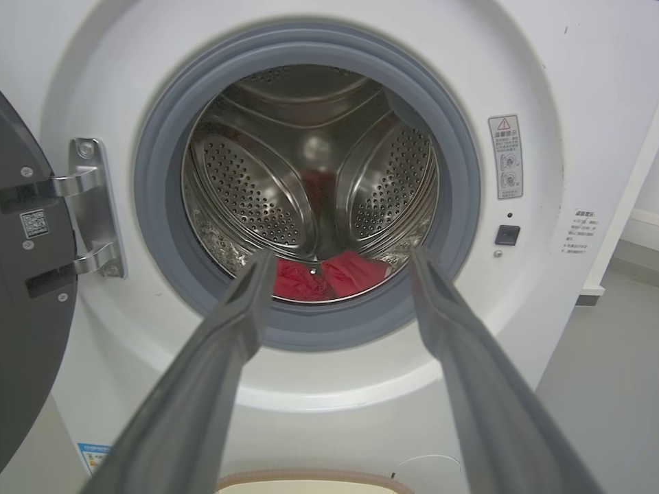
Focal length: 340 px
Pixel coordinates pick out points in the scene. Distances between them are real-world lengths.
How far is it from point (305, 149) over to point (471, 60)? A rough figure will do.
The distance of point (305, 149) from point (471, 60) is about 19 inches.
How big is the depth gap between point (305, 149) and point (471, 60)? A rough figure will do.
Along the depth axis, point (305, 149) lies beyond point (471, 60) by 17 inches.
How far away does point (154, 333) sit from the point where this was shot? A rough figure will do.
The z-distance from the camera to point (154, 333) is 16 inches.
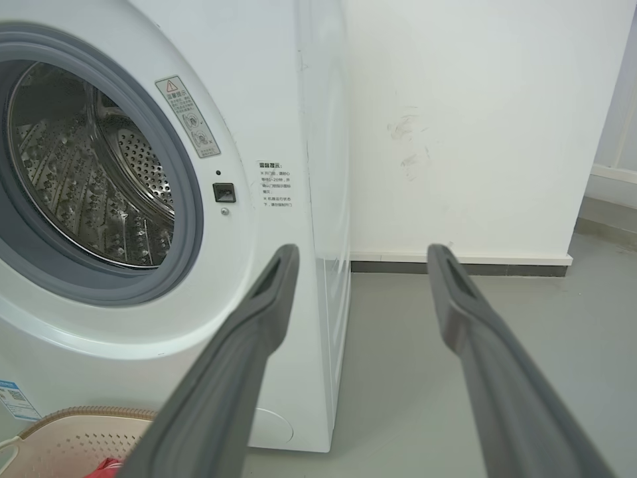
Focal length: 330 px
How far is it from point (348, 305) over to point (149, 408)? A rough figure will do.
The distance of point (348, 305) from point (149, 408) is about 20 inches.
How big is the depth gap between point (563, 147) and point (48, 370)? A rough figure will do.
Along the depth axis, point (563, 147) lies beyond point (48, 370) by 10 inches.
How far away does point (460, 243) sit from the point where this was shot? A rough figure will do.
The z-distance from the camera to point (460, 243) is 40 inches.
